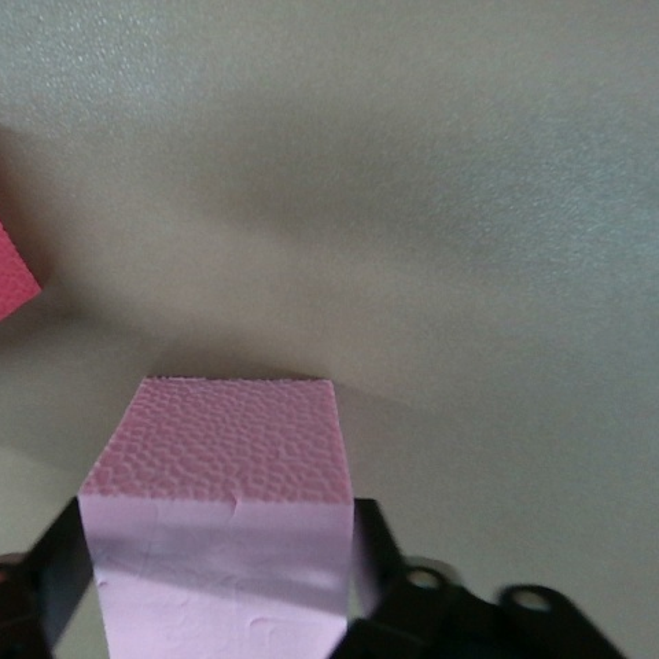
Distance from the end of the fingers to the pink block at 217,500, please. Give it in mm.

About 56mm.

